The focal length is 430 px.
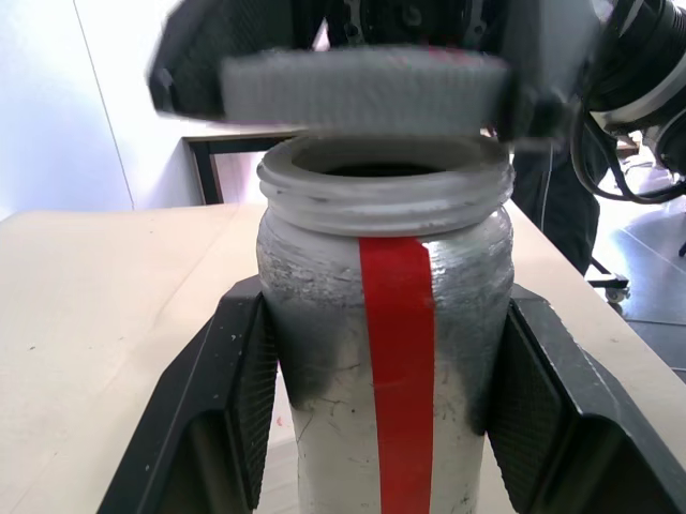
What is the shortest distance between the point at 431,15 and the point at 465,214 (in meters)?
0.074

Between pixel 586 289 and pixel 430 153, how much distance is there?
0.401m

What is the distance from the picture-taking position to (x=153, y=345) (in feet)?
1.184

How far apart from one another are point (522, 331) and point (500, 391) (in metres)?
0.013

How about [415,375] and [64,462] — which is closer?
[415,375]

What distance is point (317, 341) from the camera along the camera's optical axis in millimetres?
68

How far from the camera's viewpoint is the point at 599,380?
0.198ft

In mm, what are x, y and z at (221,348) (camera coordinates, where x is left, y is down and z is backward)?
(20, 14, -68)

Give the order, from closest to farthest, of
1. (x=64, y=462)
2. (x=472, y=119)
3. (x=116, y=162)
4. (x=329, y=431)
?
(x=472, y=119)
(x=329, y=431)
(x=64, y=462)
(x=116, y=162)

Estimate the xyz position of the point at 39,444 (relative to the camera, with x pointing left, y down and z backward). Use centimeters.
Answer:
(19.6, 12.1, -27.0)

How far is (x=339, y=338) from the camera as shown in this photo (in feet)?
0.215

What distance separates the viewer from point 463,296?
0.063 meters

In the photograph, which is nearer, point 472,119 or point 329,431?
point 472,119

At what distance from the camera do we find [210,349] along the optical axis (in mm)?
68

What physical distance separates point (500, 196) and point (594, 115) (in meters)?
0.221

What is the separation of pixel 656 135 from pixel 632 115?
22 millimetres

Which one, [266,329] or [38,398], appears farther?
[38,398]

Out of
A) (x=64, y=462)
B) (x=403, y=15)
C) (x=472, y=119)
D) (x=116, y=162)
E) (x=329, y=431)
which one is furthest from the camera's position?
(x=116, y=162)

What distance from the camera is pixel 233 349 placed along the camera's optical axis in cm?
6.8

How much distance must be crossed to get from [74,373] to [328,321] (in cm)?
35.0

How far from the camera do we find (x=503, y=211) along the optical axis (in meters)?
0.070

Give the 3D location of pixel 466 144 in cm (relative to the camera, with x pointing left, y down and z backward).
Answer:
(-2.1, -1.9, -7.1)

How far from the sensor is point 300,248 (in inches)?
2.56
